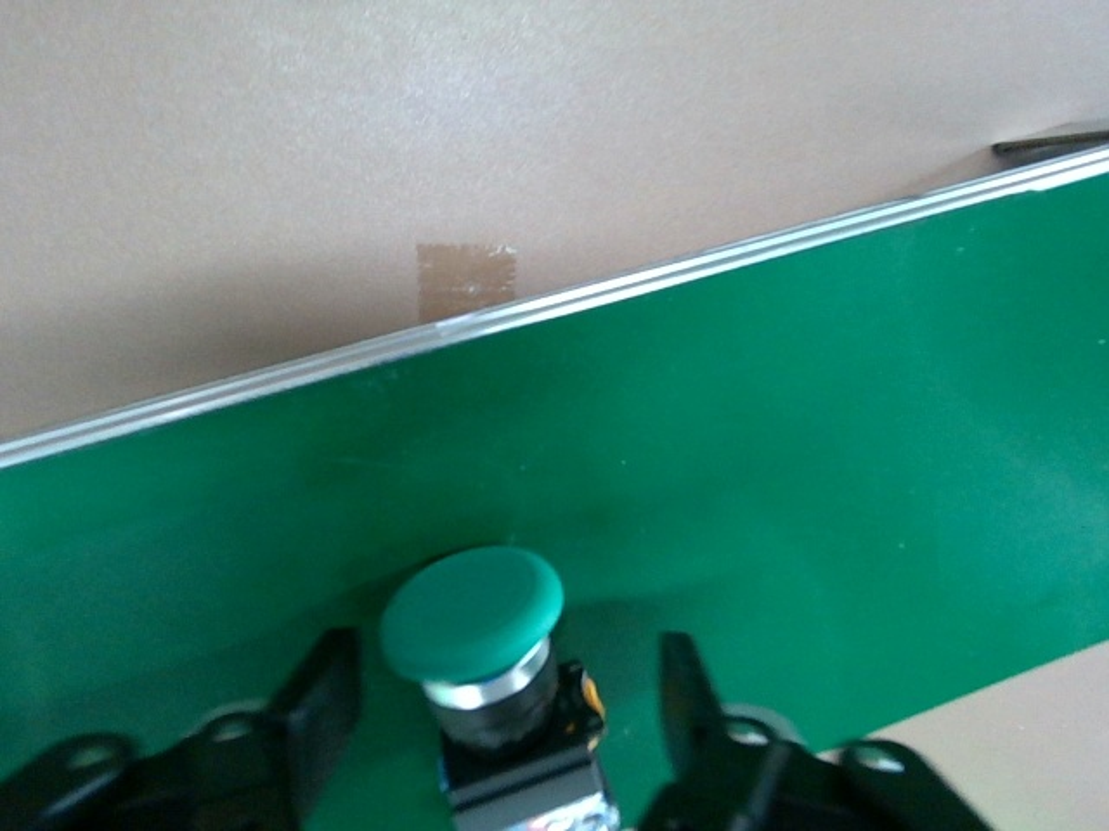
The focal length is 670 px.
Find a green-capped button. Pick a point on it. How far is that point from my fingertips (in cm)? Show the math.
Where the fingertips would meet: pixel (514, 662), depth ~ 16.4 cm
Green-capped button: pixel (463, 622), depth ~ 13.7 cm
Forward = object depth - fingertip depth = 13.7 - 16.4 = -2.7 cm
Right of the fingertips ~ -0.9 cm
Down from the fingertips ~ -1.8 cm
Straight-line distance = sqrt(forward**2 + right**2 + down**2) = sqrt((-2.7)**2 + (-0.9)**2 + (-1.8)**2) = 3.4 cm
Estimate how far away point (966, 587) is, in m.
0.192
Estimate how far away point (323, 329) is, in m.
0.200
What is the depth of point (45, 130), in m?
0.170
